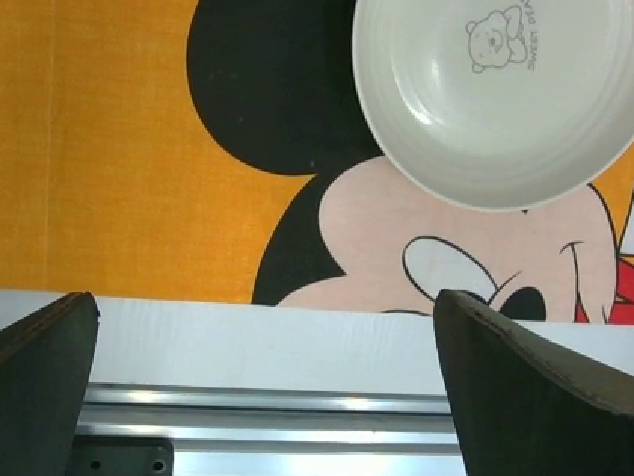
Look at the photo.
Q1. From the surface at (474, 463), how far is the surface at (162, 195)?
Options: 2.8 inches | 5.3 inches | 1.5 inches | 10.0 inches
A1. 10.0 inches

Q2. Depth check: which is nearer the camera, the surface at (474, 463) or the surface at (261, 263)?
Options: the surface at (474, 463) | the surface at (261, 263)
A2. the surface at (474, 463)

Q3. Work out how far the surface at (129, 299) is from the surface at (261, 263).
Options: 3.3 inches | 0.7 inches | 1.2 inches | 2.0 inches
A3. 3.3 inches

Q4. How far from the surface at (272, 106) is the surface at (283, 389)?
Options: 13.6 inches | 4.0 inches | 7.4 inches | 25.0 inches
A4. 7.4 inches

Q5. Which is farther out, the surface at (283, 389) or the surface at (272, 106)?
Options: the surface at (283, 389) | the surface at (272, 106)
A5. the surface at (283, 389)

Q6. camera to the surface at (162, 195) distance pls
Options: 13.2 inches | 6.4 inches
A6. 13.2 inches

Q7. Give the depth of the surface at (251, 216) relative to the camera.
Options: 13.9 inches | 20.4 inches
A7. 13.9 inches

